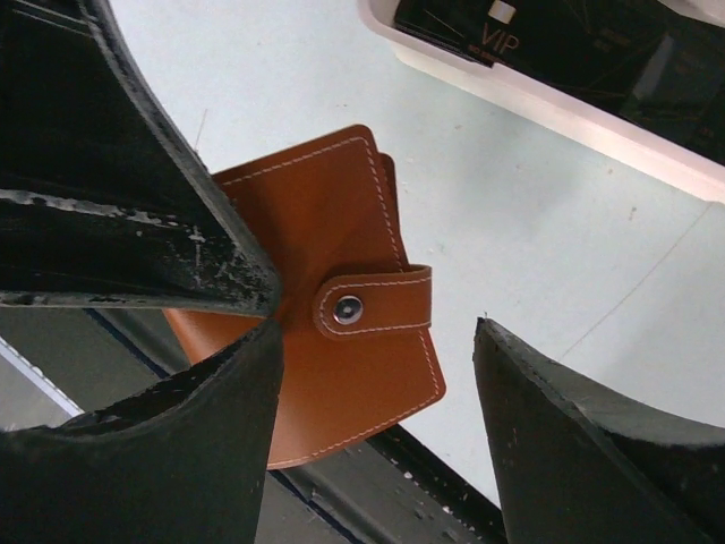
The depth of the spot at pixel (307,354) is 6.1 inches.
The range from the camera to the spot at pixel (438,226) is 11.2 inches.
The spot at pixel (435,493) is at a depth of 11.9 inches.
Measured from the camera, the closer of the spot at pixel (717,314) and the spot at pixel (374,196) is the spot at pixel (374,196).
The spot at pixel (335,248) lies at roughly 5.9 inches from the camera.
